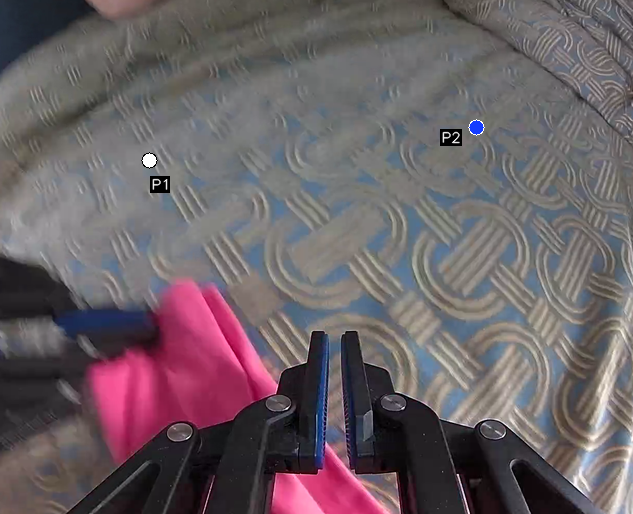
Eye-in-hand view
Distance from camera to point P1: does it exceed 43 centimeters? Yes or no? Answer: no
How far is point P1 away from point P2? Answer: As the crow flies, point P1 to point P2 is 25.7 centimeters.
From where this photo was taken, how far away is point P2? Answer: The camera sees point P2 at a depth of 21.3 centimeters.
